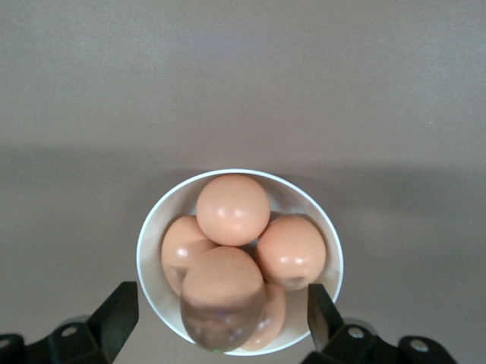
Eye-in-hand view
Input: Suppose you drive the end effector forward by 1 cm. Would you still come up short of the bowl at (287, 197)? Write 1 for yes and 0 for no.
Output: 1
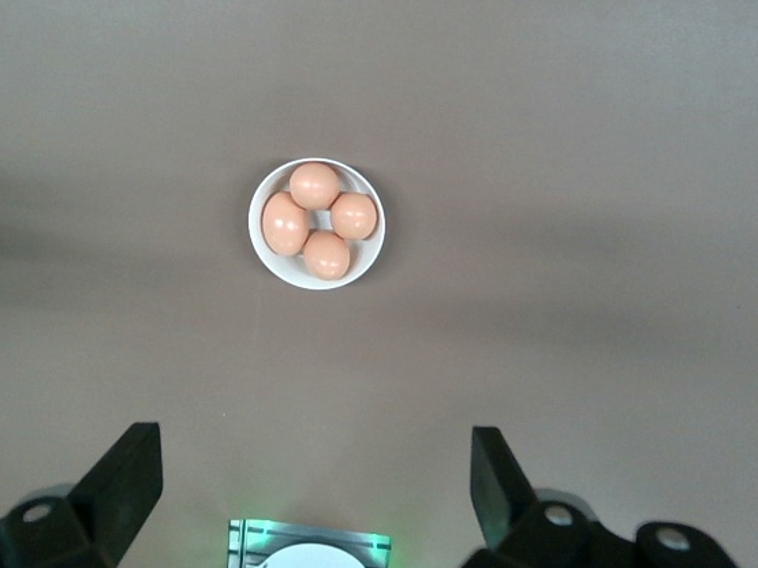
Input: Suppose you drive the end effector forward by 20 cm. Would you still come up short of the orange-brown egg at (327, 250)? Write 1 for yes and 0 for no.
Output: 1
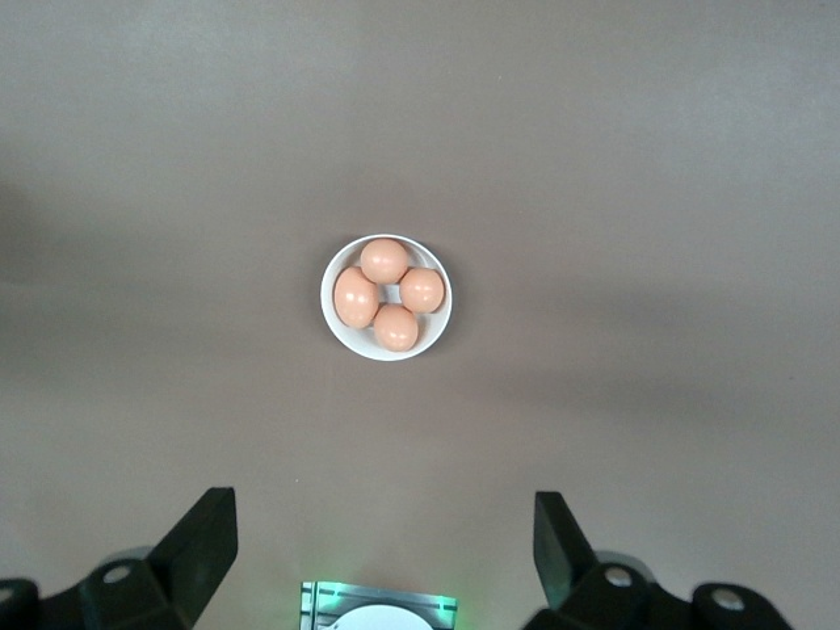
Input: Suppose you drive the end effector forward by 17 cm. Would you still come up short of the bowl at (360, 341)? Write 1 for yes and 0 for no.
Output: 1
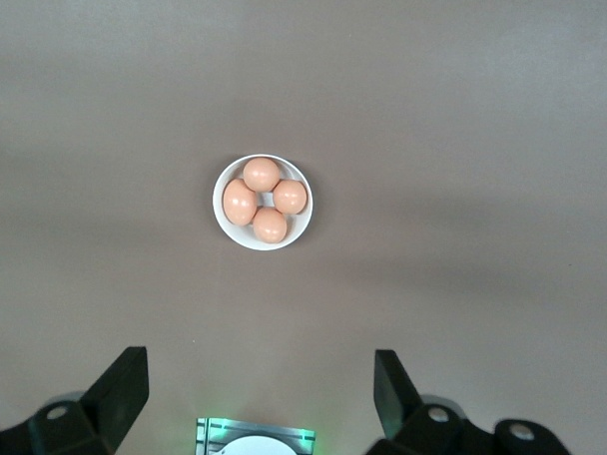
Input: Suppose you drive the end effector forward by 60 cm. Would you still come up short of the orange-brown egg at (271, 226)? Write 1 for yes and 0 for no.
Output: 0
